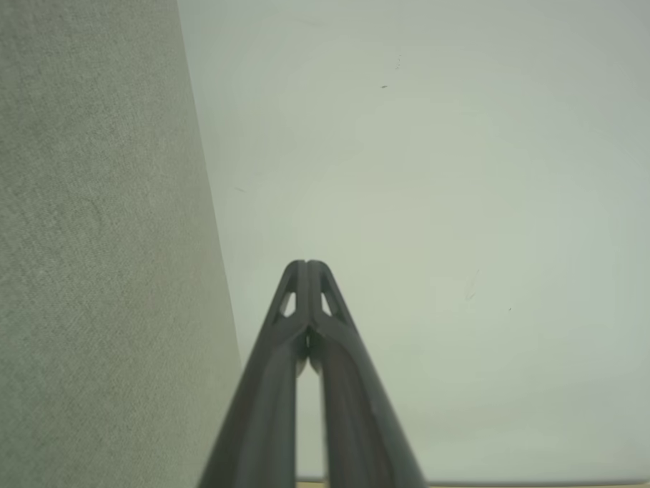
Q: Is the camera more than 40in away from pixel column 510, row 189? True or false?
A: false
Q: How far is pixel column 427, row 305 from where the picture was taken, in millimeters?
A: 804
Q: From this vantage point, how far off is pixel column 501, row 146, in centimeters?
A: 59.8
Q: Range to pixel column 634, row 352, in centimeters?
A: 88.0
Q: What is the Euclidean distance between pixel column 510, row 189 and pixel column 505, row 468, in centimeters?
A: 87.7
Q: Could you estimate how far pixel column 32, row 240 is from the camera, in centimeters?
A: 14.0
